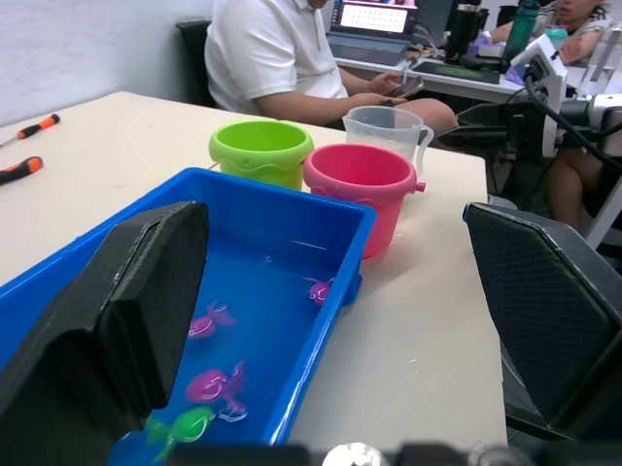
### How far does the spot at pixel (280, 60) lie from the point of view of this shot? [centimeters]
That's 88.4 cm.

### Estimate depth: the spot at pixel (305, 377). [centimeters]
Roughly 18.5 cm from the viewpoint.

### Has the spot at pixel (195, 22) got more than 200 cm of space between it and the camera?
No

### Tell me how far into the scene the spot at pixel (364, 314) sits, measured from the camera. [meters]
The depth is 0.328 m.

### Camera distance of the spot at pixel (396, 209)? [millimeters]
361 mm from the camera.

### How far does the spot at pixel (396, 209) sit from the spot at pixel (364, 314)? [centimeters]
It comes to 10.4 cm.

